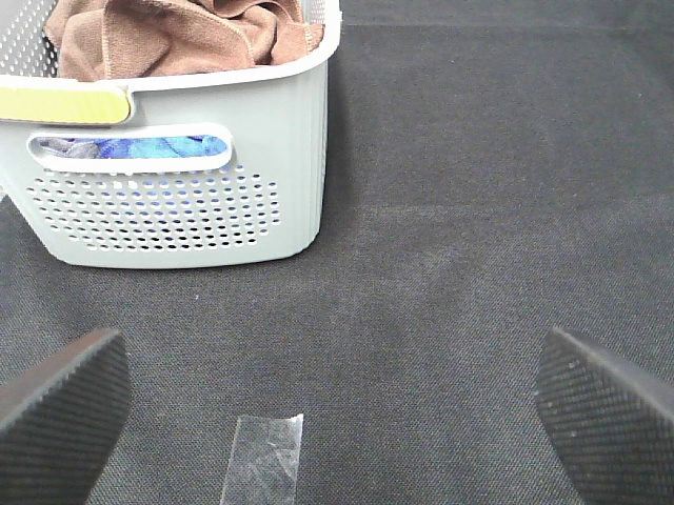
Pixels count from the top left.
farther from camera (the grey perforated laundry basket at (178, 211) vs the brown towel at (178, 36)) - the brown towel
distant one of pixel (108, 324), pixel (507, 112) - pixel (507, 112)
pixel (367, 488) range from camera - 33.3 centimetres
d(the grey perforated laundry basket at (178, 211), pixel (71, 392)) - 29.0 centimetres
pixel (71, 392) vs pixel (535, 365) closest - pixel (71, 392)
